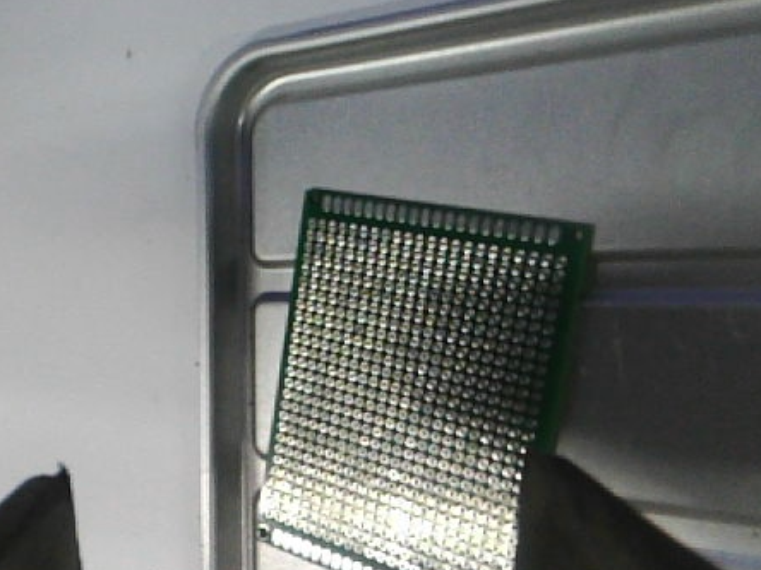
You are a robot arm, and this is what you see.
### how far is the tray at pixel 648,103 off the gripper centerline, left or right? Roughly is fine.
Roughly 0.06 metres to the right.

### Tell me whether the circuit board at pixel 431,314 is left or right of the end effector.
Right for the circuit board at pixel 431,314.

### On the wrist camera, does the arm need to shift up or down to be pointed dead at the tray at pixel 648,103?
Move the hand up.

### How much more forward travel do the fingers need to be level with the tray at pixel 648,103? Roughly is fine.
0.05 metres in the pointing direction.

